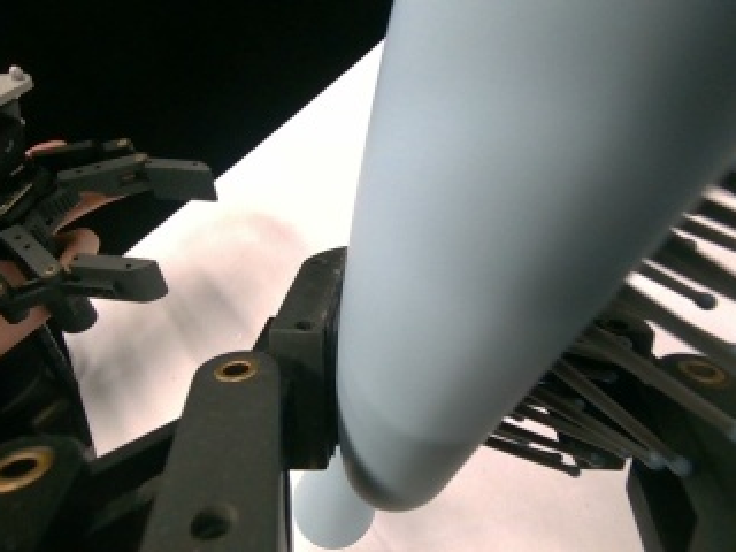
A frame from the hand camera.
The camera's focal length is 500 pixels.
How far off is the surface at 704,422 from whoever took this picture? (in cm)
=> ~6.0 cm
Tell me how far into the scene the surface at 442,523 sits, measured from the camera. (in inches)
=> ~7.6 in
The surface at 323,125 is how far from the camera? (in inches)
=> ~19.1 in
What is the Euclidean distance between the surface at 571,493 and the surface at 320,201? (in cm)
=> ~27.9 cm
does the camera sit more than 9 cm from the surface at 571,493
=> yes
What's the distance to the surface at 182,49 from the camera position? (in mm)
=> ~942 mm
